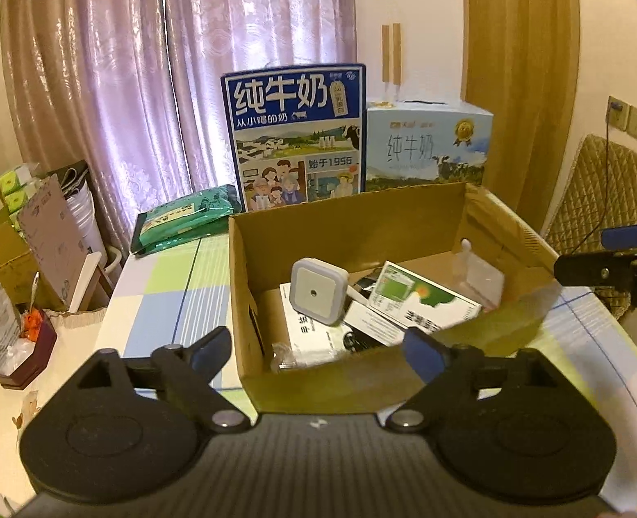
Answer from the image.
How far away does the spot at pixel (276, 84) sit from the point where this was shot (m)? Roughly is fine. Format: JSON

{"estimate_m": 0.40}

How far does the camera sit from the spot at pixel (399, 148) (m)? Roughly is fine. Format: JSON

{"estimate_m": 0.51}

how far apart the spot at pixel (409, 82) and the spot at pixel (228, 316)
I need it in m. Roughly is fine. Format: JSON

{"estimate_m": 0.86}

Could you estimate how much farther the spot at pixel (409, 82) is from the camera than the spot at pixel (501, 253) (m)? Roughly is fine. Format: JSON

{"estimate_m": 0.46}

